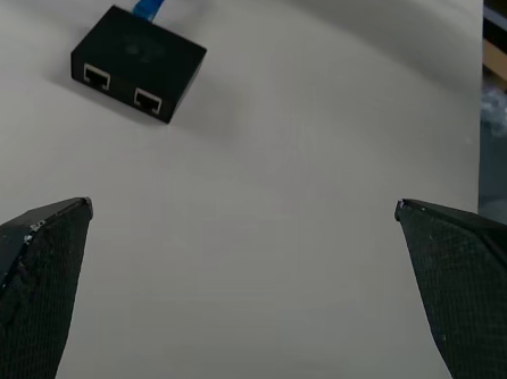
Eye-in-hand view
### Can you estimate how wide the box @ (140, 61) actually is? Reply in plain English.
The box @ (140, 61) is roughly 0.05 metres across.

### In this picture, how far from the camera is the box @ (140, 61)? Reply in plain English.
The distance from the camera to the box @ (140, 61) is 0.20 metres.

